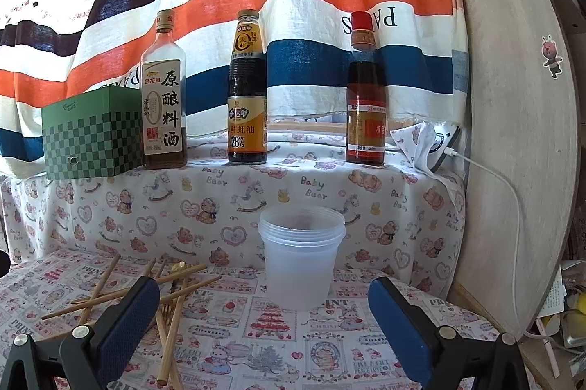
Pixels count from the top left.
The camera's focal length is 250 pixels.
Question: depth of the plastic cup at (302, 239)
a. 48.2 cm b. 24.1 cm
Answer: b

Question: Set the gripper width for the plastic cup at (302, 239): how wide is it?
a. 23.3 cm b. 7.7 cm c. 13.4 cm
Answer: b

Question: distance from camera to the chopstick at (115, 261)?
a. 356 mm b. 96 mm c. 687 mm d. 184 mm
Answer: a

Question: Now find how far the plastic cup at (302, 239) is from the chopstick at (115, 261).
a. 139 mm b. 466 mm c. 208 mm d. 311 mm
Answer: d

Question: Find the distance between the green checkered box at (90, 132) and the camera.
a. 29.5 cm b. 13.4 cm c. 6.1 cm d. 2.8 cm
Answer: a

